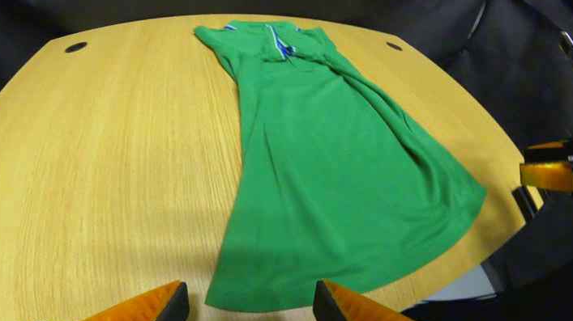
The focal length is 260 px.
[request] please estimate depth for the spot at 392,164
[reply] 28.1 cm
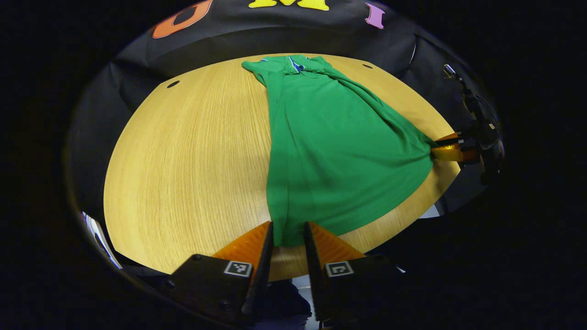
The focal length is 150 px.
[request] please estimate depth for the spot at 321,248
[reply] 9.1 cm
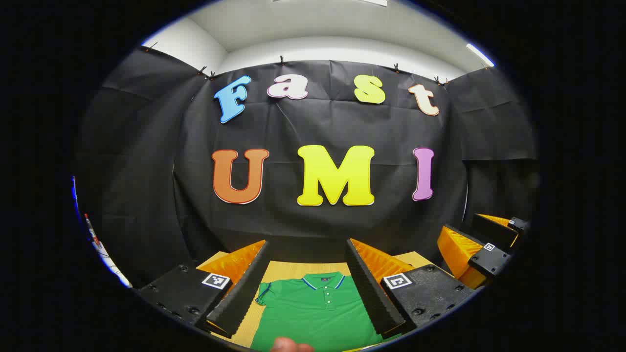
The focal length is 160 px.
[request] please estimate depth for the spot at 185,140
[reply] 37.6 cm
